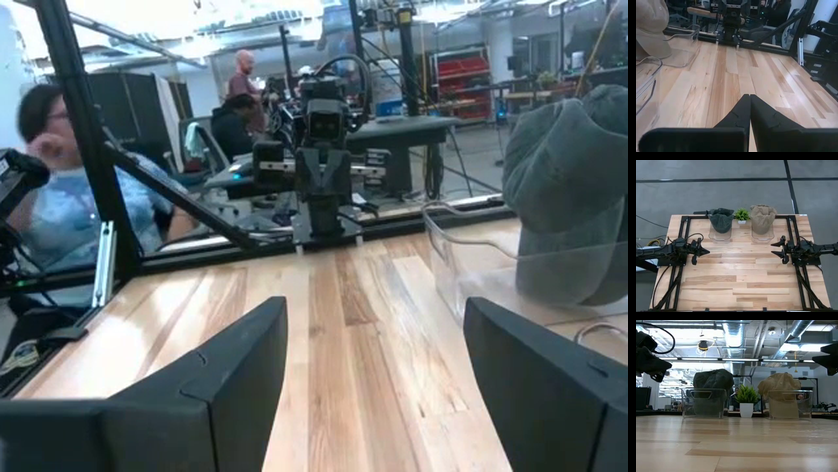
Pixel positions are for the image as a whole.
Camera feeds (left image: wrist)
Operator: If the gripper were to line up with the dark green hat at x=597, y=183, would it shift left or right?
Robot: right
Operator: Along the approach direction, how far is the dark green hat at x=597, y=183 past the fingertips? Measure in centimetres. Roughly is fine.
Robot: about 28 centimetres
